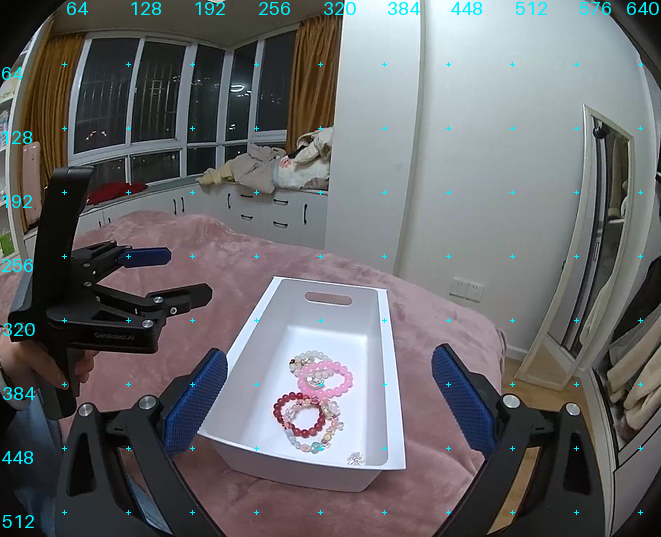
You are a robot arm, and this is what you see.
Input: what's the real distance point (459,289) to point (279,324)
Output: 1065 mm.
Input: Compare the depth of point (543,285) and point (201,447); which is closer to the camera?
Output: Point (201,447).
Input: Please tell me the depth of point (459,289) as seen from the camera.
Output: 1172 mm.
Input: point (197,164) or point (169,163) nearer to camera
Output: Point (169,163).
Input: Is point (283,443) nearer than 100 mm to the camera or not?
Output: No.
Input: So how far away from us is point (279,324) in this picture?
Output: 403 mm.
